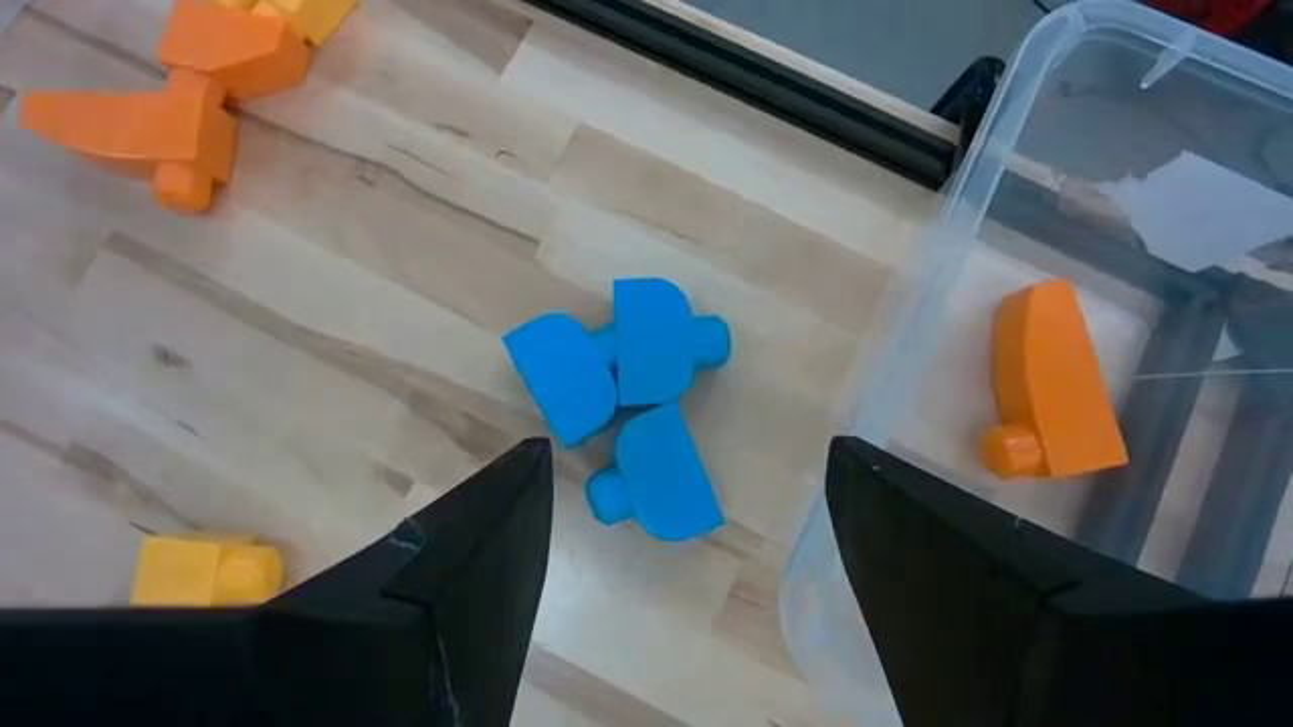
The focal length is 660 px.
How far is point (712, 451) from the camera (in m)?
0.35
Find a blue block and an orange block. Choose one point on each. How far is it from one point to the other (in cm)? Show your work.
Blue block: pixel (657, 491), depth ≈ 31.5 cm
Orange block: pixel (1057, 437), depth ≈ 31.7 cm
Difference across the image ≈ 19.6 cm
Depth difference = 31.7 - 31.5 = 0.2 cm
Total distance = √(difference across the image² + depth difference²) = √(19.6² + 0.2²) = 19.6 cm
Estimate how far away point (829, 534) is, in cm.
20.0
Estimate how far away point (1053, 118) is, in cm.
27.2
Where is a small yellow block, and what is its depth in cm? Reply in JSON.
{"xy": [194, 572], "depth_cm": 30.9}
